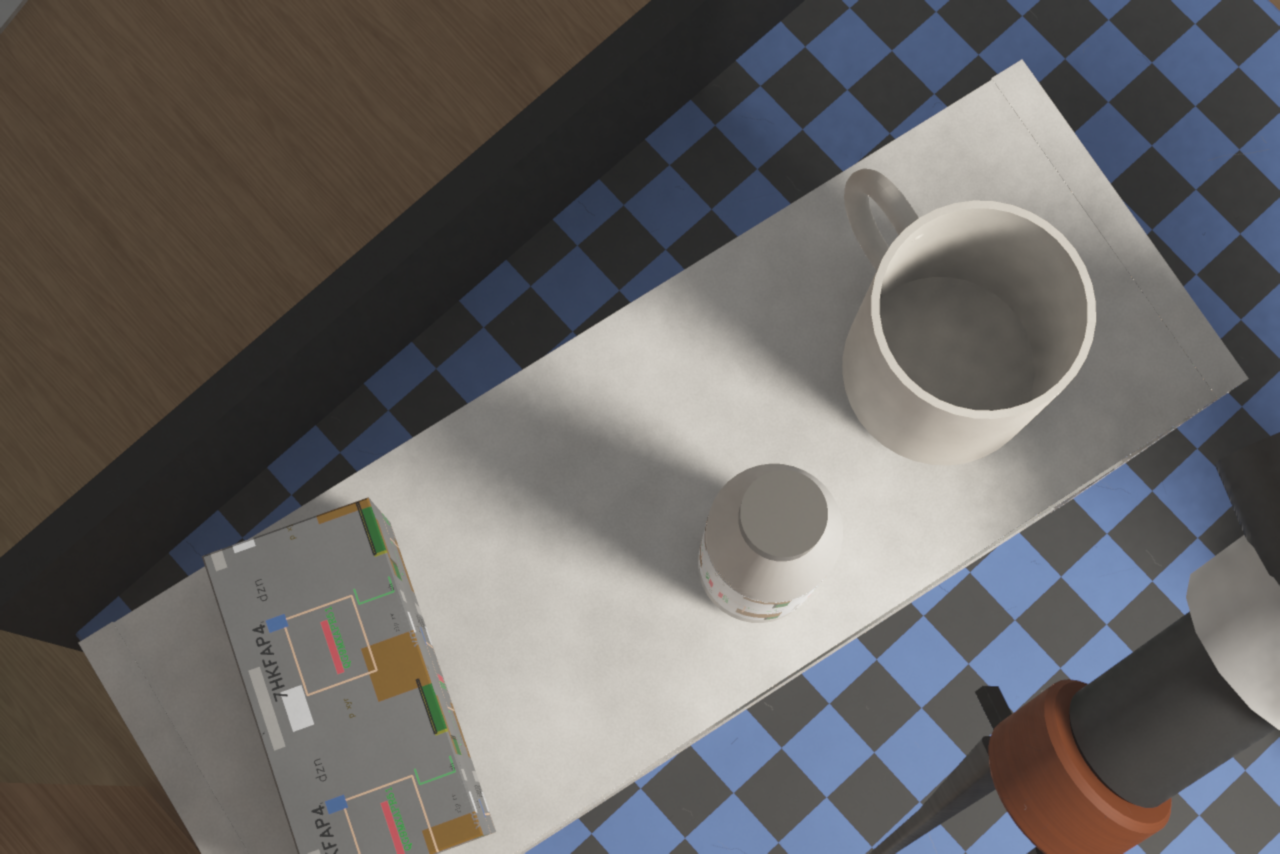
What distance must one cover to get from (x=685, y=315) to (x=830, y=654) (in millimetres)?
355

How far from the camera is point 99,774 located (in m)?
1.79

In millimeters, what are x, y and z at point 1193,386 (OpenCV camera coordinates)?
(232, -17, 827)

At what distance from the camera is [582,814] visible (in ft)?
3.64

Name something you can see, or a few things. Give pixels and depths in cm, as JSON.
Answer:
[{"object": "mug", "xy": [961, 323], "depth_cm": 82.8}, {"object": "box", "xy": [347, 688], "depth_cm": 73.2}]

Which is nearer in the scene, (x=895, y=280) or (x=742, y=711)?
(x=895, y=280)

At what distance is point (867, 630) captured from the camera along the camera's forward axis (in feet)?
3.71

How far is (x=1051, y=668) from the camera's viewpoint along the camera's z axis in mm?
1142

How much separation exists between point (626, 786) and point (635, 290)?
29.3 cm

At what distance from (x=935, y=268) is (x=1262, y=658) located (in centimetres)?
20.8

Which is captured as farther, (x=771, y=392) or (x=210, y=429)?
(x=210, y=429)

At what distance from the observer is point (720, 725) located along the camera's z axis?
1.12 m

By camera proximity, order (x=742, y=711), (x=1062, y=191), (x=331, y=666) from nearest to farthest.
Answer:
(x=331, y=666), (x=1062, y=191), (x=742, y=711)

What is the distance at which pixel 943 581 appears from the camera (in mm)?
1147

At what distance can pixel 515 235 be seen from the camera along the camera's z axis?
45.59 inches

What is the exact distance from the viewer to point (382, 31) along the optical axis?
6.318 ft

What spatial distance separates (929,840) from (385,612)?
49.4cm

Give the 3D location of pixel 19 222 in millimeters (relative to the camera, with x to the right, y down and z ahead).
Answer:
(-594, -196, 1889)
